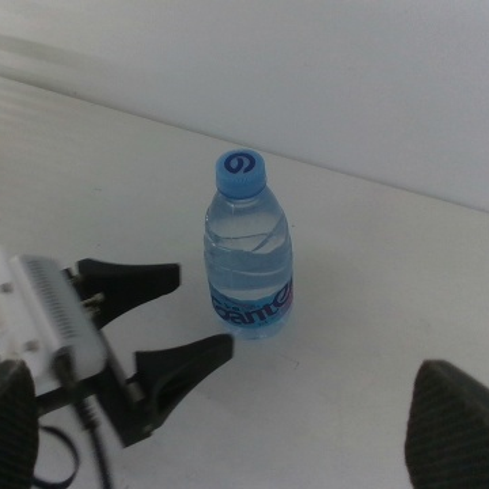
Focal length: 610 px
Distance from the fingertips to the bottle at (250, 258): 11 inches.
